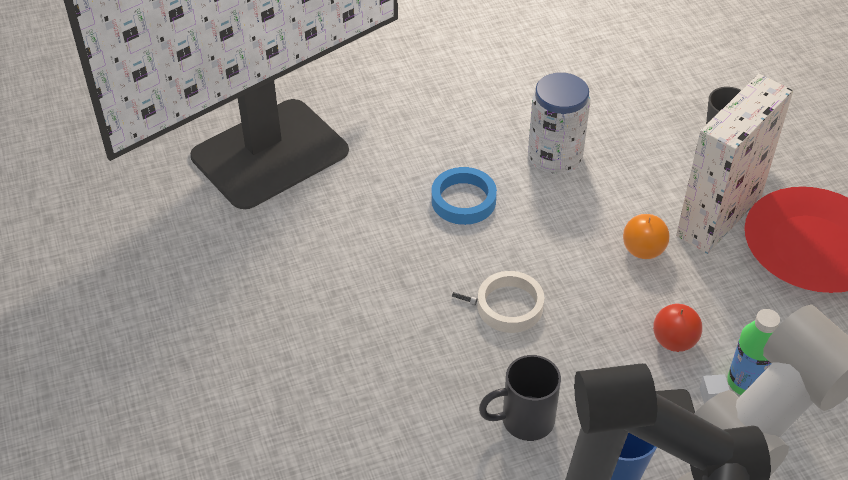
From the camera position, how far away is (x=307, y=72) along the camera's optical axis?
2.133m

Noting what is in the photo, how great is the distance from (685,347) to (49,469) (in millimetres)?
876

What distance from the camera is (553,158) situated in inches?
76.24

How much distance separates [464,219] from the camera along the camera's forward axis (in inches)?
74.32

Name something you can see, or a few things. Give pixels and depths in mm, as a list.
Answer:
- cube [713, 386]: 1661 mm
- box [733, 162]: 1713 mm

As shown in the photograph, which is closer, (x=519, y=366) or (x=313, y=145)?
(x=519, y=366)

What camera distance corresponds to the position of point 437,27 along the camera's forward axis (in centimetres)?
221.3

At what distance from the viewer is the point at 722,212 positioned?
1.800 metres

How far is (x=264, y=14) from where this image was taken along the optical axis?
1.795 meters

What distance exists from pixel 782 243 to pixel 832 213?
105mm

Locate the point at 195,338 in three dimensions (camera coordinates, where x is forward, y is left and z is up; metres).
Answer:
(1.753, 0.327, -0.141)

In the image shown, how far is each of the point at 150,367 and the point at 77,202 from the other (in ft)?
1.168

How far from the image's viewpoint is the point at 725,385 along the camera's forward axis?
5.452 ft

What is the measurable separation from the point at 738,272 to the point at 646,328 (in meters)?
0.183

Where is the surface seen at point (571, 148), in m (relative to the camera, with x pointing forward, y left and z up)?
(1.924, -0.232, 0.144)

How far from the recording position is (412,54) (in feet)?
7.100

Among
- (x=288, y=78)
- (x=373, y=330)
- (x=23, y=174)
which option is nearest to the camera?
(x=373, y=330)

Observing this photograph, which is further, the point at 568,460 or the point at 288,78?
the point at 288,78
